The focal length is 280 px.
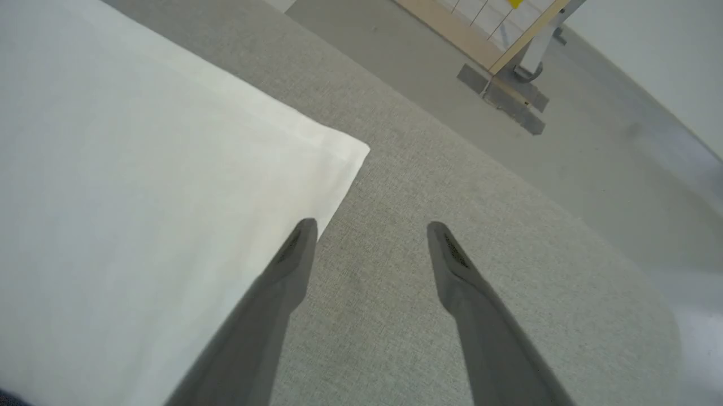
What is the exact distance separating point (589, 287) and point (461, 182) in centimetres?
14.9

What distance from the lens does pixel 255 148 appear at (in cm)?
19.7

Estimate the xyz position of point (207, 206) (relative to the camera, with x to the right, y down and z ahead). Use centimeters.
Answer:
(-9.9, 0.3, 18.0)

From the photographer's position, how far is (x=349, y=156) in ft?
0.704

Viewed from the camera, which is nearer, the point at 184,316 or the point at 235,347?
the point at 235,347

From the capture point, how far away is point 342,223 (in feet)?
0.653

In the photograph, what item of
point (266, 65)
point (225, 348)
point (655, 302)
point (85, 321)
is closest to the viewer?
point (225, 348)

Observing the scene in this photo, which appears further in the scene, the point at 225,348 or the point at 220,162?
the point at 220,162

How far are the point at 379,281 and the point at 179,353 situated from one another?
12.8cm

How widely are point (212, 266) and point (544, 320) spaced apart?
0.814 feet

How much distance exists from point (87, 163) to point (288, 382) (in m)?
0.189

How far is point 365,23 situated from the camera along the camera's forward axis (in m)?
0.701

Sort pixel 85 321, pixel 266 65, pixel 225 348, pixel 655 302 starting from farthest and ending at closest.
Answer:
pixel 655 302
pixel 266 65
pixel 85 321
pixel 225 348

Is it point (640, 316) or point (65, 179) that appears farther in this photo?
point (640, 316)

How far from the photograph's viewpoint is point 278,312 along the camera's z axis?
7.6cm

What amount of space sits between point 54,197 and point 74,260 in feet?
0.140

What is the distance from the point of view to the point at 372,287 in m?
0.191

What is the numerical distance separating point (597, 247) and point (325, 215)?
26.0cm

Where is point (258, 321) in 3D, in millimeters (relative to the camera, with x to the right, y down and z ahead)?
(-26, 31, 71)

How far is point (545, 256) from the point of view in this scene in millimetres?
236

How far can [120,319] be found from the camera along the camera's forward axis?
0.156m

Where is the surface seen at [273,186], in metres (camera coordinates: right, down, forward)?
(-0.060, -0.010, 0.192)

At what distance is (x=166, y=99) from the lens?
0.192 metres
